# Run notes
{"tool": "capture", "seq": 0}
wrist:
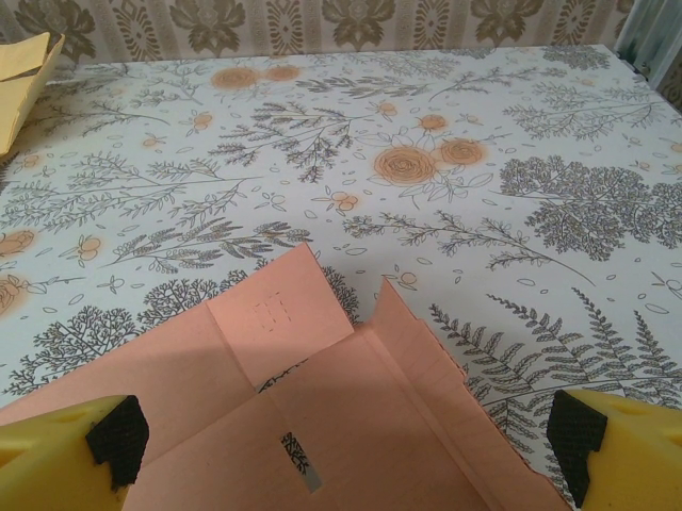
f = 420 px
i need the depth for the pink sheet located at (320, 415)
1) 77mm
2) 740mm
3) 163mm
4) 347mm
3
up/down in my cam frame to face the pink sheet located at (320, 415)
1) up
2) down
2
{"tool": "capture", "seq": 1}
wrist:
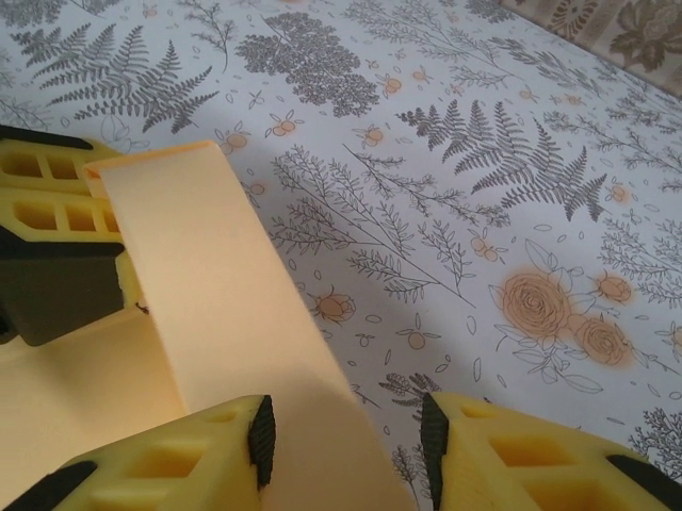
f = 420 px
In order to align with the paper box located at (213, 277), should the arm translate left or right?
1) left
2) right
1
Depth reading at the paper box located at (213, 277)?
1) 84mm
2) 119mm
2
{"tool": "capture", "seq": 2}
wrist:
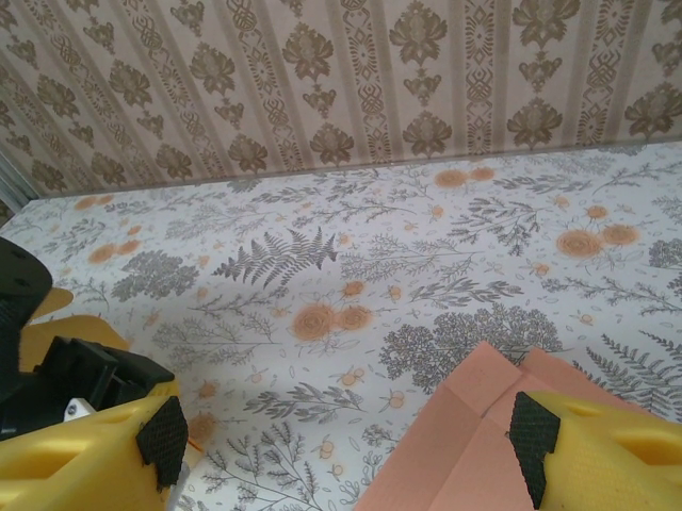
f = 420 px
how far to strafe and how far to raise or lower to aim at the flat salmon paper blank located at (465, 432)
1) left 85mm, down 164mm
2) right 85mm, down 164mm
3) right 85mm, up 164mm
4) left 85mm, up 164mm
2
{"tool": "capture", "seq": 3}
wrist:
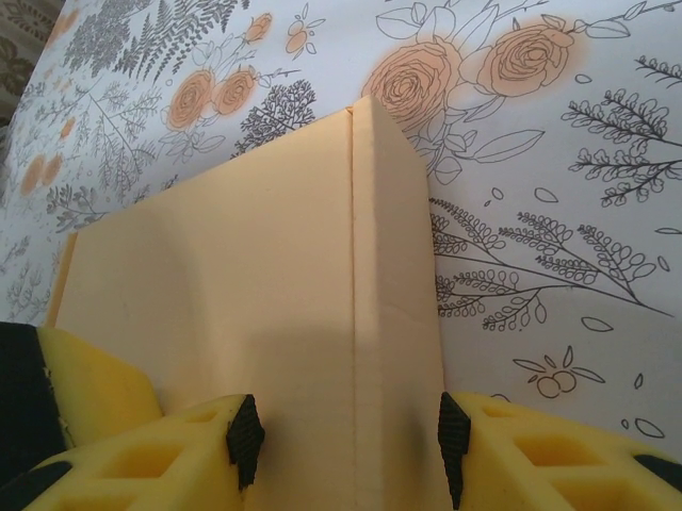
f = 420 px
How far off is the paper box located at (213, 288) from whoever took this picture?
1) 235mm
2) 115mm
2
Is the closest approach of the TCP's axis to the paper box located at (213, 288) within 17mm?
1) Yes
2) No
2
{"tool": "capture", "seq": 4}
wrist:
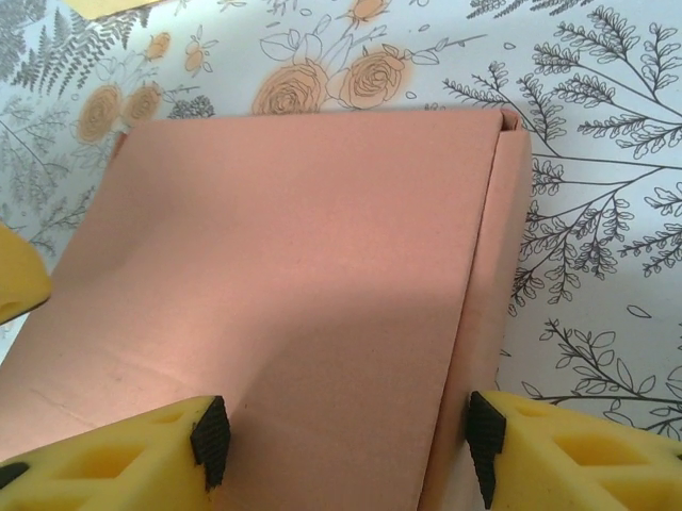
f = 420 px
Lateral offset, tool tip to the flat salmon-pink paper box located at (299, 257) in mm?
left 13mm
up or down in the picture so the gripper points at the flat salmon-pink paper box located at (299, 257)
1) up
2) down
1
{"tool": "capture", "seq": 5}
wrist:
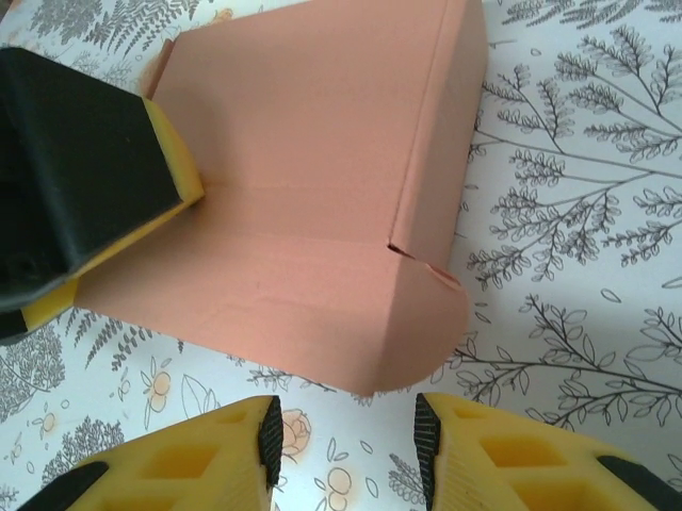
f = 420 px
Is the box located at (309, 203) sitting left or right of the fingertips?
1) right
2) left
2
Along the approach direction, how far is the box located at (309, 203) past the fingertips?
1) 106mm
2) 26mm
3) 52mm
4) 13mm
3
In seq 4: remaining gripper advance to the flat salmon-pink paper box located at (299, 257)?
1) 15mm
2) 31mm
2
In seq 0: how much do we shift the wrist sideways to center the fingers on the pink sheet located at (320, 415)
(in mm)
left 10mm
